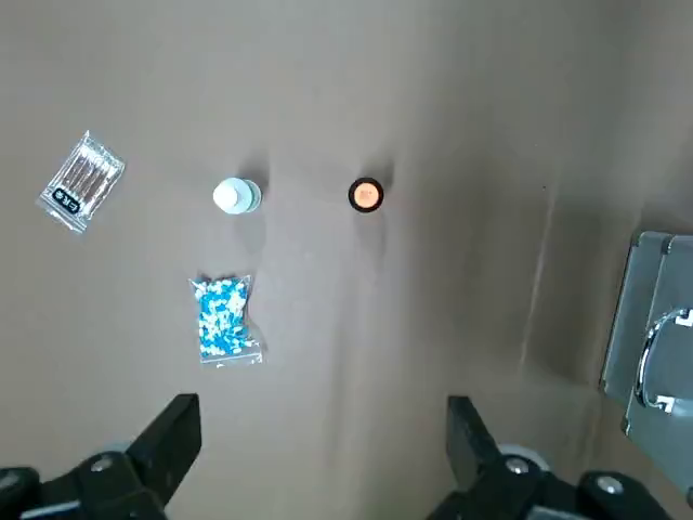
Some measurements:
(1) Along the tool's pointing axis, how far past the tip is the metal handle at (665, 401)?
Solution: Approximately 271 millimetres.
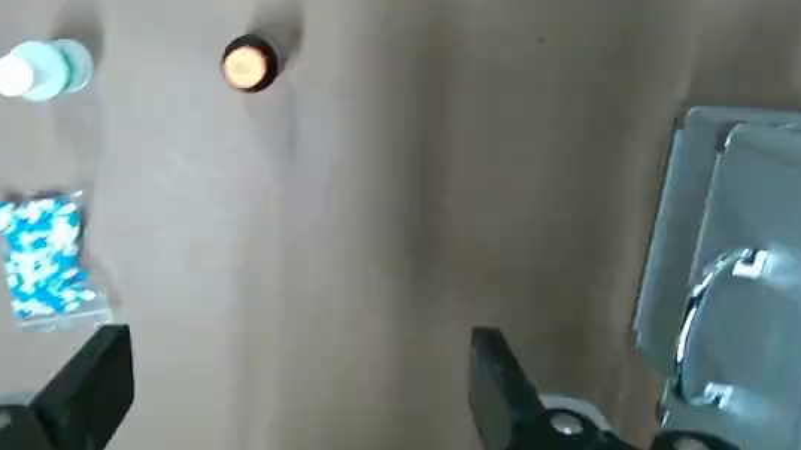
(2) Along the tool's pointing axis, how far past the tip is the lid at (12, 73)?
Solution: Approximately 267 millimetres.
